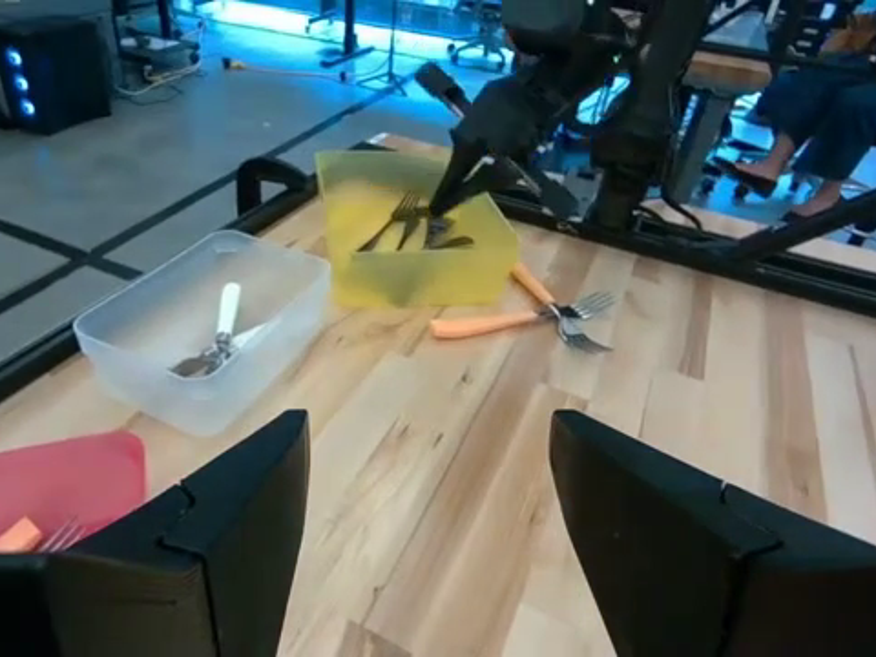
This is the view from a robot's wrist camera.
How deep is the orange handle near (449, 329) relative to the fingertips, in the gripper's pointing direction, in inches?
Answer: 16.5
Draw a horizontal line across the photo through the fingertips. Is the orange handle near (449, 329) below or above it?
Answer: above
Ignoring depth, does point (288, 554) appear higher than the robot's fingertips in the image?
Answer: no
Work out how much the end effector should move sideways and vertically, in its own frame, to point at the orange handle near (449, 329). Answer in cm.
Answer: right 5.6; down 12.7
